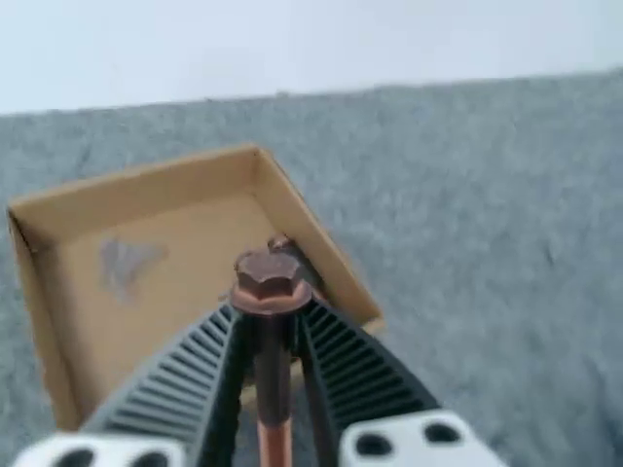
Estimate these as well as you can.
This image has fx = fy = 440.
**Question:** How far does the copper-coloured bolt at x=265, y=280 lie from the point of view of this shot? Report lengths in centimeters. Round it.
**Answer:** around 11 cm

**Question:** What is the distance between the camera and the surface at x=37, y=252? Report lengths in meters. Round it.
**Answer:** around 0.31 m

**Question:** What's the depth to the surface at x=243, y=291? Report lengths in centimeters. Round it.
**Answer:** around 11 cm

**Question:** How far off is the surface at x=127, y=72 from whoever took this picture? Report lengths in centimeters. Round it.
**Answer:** around 41 cm

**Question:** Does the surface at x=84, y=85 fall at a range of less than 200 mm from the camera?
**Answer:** no

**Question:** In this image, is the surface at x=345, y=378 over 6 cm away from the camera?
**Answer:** yes

